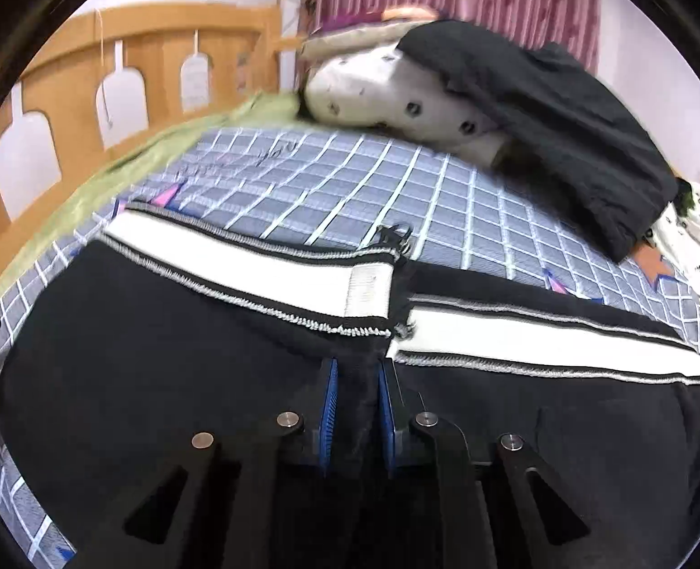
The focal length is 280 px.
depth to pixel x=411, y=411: 82 mm
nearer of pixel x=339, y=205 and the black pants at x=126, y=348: the black pants at x=126, y=348
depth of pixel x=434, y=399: 132 mm
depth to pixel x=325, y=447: 66 mm
